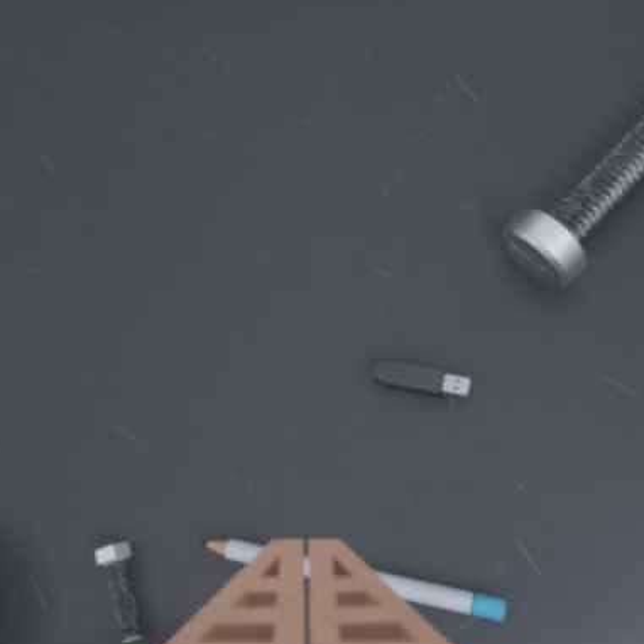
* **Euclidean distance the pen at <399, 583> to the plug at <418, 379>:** 3.6 inches
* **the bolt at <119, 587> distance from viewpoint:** 14.6 inches
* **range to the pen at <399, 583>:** 13.7 inches
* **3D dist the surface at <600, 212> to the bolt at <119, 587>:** 11.1 inches
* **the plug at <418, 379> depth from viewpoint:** 14.6 inches
